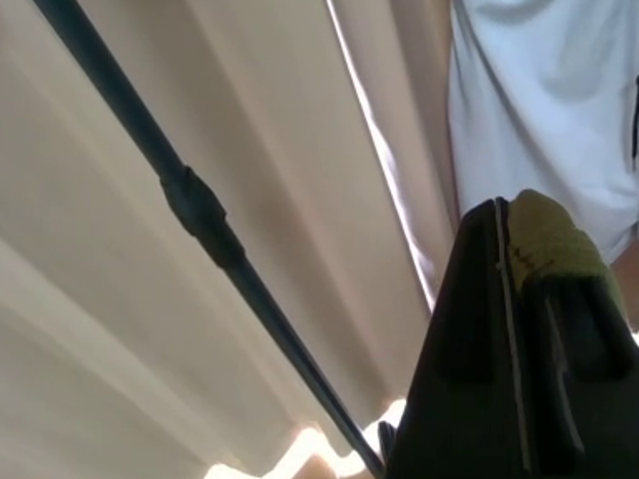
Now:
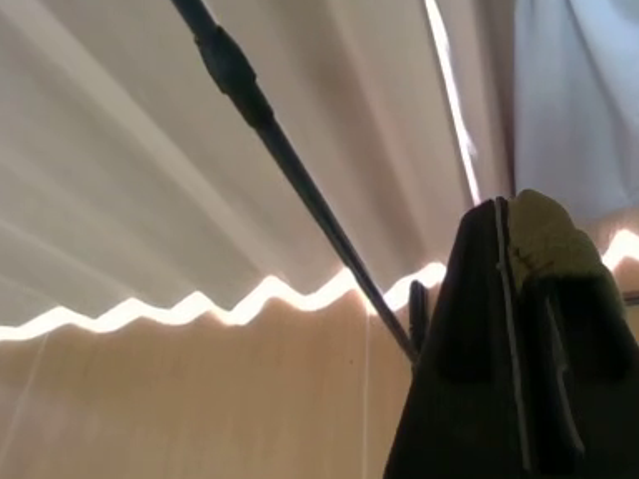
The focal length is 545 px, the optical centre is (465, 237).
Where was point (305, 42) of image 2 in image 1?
[243, 185]
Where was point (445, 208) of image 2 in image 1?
[399, 332]
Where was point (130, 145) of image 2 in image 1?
[43, 333]
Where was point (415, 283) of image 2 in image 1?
[382, 424]
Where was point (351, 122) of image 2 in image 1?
[295, 260]
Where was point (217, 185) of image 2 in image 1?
[152, 356]
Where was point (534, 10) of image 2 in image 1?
[469, 117]
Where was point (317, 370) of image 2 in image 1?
out of view
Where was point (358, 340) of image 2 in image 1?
out of view
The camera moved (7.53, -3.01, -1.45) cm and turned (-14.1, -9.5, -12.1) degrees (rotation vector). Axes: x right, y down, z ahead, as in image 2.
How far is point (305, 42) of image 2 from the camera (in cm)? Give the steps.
In image 1: (243, 185)
Lens distortion: small
Without the rotation = (243, 185) rotated by (14.1, 9.5, 12.1) degrees = (362, 13)
Parallax in x = 362 - 305 = 57 px
Pixels from centre = 362 - 465 = -103 px
Depth = (focal length * move right - pixels from centre * move ahead) / parallax = (545 * 7.53 - (-103) * (-1.45)) / 57 = (4103.85 - 149.35) / 57 = 3954.5 / 57 = 69.4 cm
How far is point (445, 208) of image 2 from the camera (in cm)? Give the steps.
In image 1: (399, 332)
Lens distortion: small
Without the rotation = (399, 332) rotated by (14.1, 9.5, 12.1) degrees = (486, 191)
Parallax in x = 486 - 445 = 41 px
Pixels from centre = 486 - 465 = 21 px
Depth = (focal length * move right - pixels from centre * move ahead) / parallax = (545 * 7.53 - 21 * (-1.45)) / 41 = (4103.85 - (-30.45)) / 41 = 4134.3 / 41 = 100.8 cm
